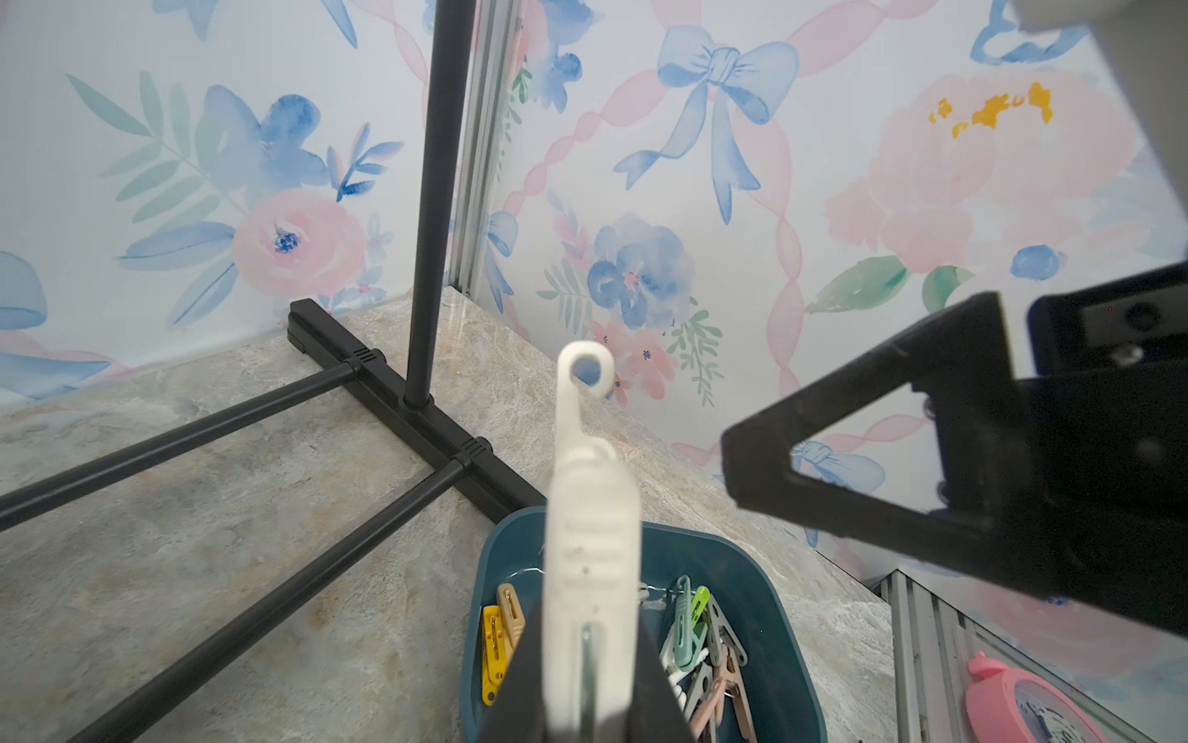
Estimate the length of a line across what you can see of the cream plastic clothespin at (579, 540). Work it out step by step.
Actual size ≈ 1.6 cm
Edges: (545, 539), (640, 543)
Size in pixels = √((640 − 545)² + (543 − 539)²) = 95 px
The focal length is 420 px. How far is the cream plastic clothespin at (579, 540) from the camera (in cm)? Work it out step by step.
Depth = focal length × actual size / size in pixels = 420 × 1.6 / 95 = 7.1 cm
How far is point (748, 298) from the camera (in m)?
0.491
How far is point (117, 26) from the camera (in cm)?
29.5
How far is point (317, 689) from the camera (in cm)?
26.4
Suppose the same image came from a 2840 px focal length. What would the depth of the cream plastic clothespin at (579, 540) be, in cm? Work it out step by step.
Depth = focal length × actual size / size in pixels = 2840 × 1.6 / 95 = 47.8 cm
